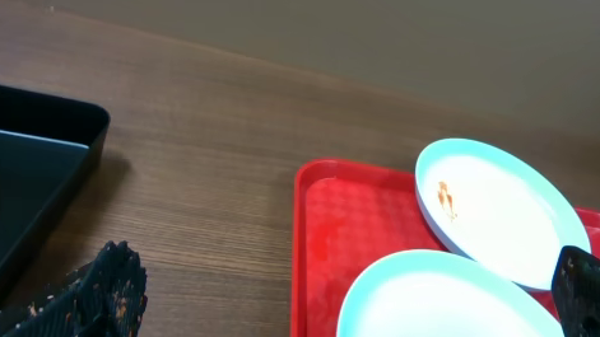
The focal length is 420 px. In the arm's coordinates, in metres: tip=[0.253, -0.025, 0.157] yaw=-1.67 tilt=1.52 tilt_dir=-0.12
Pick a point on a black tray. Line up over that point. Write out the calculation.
Black tray: pixel (29, 134)
Spot straight below the gripper: below the picture
Error right in the picture ≈ -0.214 m
Error up in the picture ≈ 0.214 m
Picture right, in the arm's axes = (cos(yaw), sin(yaw)) = (cos(-1.67), sin(-1.67)) = (-0.099, -0.995)
Picture up, in the arm's axes = (-sin(yaw), cos(yaw)) = (0.995, -0.099)
Move = error right × picture right + error up × picture up = -0.214 × (-0.099, -0.995) + 0.214 × (0.995, -0.099) = (0.234, 0.192) m
Goal = tip + move = (0.253, -0.025) + (0.234, 0.192) = (0.487, 0.167) m
Distance to move = √(0.234² + 0.192²) = 0.303 m
Lined up before the move (within 0.02 m)? 0.303 ≥ 0.02, so no
